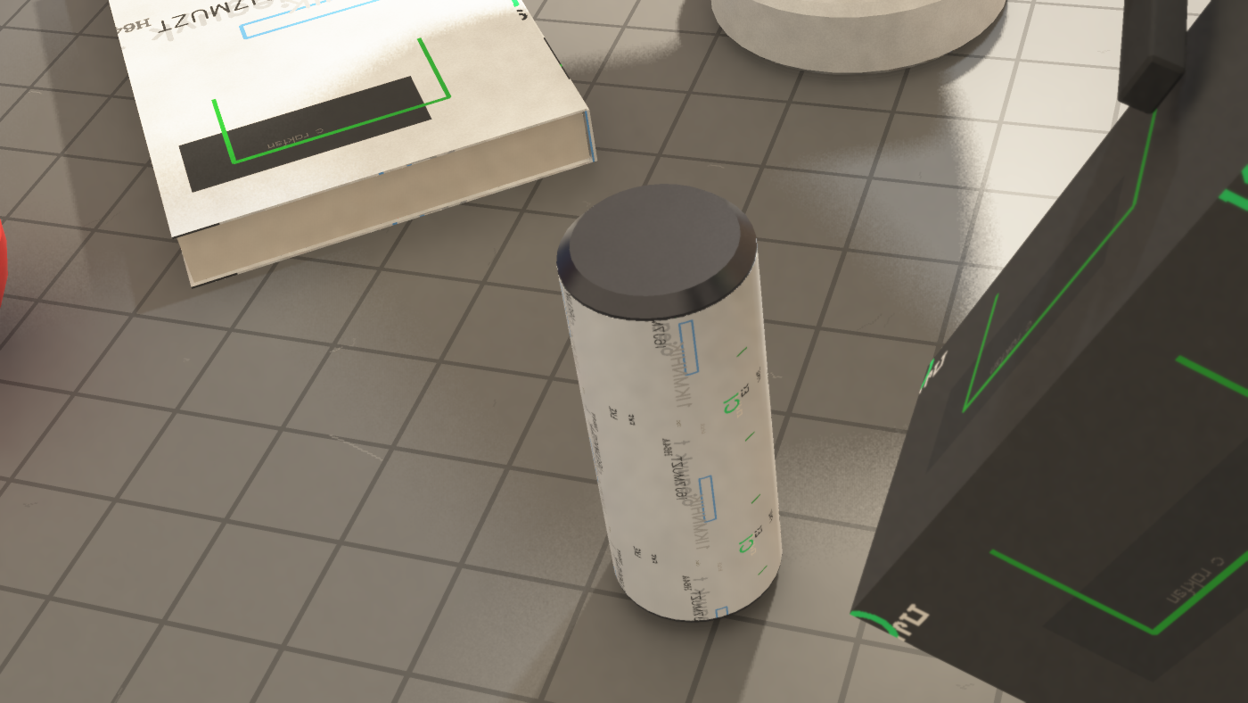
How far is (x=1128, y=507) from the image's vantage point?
0.270 meters

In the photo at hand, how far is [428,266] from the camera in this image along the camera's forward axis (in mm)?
662

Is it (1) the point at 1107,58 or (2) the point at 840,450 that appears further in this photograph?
(1) the point at 1107,58

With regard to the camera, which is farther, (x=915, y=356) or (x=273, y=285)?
(x=273, y=285)

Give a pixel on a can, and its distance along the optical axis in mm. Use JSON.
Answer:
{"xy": [676, 396], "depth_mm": 453}

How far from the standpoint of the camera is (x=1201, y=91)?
25.7 centimetres

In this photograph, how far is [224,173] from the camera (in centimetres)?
67.6

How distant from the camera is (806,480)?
562 millimetres

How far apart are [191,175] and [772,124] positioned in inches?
9.18

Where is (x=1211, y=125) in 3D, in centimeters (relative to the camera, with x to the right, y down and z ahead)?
(8.3, -3.2, 24.3)

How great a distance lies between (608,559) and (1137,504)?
294mm

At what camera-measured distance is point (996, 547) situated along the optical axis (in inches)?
11.33

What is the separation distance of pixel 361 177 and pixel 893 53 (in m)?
0.223

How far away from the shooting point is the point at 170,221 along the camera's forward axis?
0.657 meters

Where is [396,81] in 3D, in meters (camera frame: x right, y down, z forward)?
(-0.094, -0.111, 0.708)

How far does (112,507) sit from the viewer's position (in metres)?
0.589

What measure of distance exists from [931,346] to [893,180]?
3.67 inches

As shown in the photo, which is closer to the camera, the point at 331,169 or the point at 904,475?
the point at 904,475
